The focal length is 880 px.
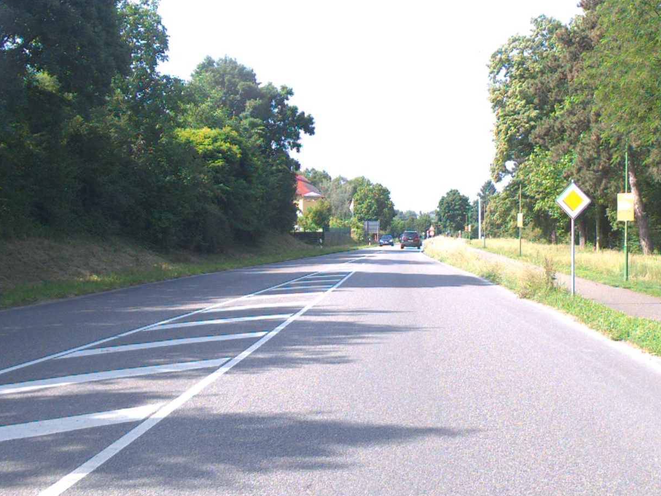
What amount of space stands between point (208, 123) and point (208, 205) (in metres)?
15.0

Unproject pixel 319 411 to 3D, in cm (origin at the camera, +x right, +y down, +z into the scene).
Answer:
(-10, 136, 777)

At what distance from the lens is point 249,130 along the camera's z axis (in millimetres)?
60203

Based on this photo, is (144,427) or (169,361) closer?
(144,427)

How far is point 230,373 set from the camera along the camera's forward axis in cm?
994

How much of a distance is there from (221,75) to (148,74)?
68.6 feet

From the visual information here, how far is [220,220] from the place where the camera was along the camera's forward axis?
48.8 meters

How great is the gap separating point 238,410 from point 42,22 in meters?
20.5

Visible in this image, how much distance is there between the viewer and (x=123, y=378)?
951 cm

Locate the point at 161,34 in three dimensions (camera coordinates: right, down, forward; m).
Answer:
(-7.87, -9.49, 41.57)

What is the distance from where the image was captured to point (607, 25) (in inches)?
886

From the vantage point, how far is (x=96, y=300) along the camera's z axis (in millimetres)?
21768

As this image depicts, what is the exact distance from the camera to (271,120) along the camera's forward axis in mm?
65382

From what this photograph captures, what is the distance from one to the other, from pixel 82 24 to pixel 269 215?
117 feet

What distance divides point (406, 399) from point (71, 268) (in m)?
24.2

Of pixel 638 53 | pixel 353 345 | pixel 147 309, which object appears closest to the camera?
pixel 353 345

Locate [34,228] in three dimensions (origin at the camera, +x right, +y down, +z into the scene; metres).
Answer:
(-10.75, -0.70, 32.96)

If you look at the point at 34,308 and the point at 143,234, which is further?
the point at 143,234

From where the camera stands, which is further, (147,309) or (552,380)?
(147,309)

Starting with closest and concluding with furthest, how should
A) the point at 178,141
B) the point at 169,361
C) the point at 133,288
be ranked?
the point at 169,361
the point at 133,288
the point at 178,141

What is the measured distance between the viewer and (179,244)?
44.5 m

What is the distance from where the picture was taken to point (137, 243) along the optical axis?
40.0m

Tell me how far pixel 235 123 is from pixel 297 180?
335 inches
